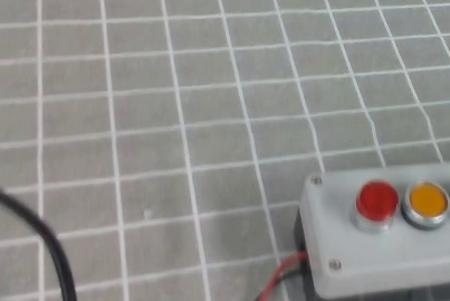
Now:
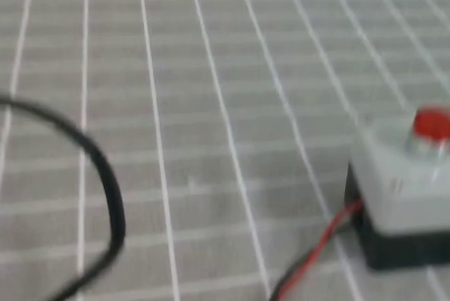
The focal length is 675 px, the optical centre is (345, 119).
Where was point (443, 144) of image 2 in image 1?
[385, 221]
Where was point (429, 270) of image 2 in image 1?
out of view
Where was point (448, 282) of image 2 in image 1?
out of view
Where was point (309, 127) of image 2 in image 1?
[266, 139]
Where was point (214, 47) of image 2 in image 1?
[174, 31]
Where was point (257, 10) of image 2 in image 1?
out of view
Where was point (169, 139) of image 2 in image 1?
[125, 157]
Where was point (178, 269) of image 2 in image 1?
out of view
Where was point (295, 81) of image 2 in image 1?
[255, 77]
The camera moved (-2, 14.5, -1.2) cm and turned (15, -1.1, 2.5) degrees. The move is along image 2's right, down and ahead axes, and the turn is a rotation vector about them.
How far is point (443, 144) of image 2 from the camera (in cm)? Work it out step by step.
In image 1: (385, 221)
Lens distortion: small
With the camera's turn undone = (385, 221) rotated by (-15, 1.1, -2.5) degrees = (411, 412)
Disparity in y = 412 - 144 = 268 px
Pixels from centre = 412 - 119 = 293 px
Depth = (focal length × move down - pixels from centre × move ahead) / disparity = (675 × 14.5 - 293 × (-1.2)) / 268 = (9787.5 - (-351.6)) / 268 = 10139.1 / 268 = 37.8 cm
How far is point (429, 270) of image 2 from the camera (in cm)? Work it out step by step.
In image 1: out of view, so can't triangulate
Depth ≈ 40.3 cm
